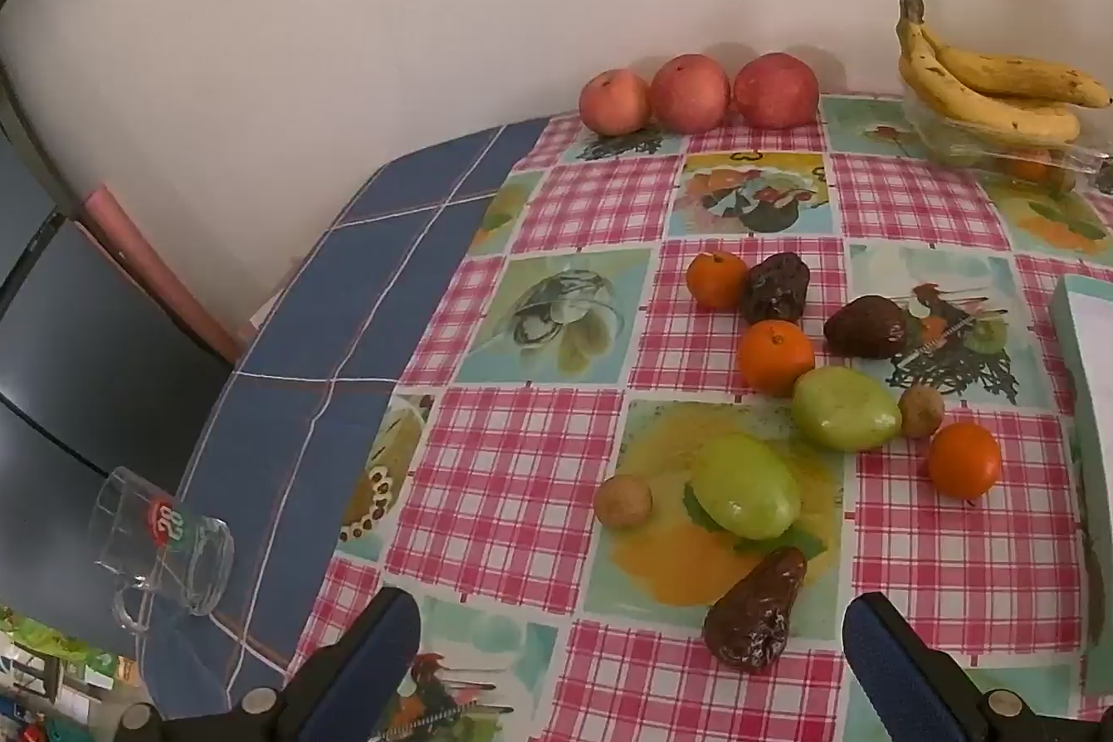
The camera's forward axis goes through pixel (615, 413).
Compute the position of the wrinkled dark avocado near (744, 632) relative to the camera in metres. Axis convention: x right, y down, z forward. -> (0.044, 0.071, 0.179)
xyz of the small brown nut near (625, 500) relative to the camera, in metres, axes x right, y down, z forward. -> (-0.001, 0.026, 0.230)
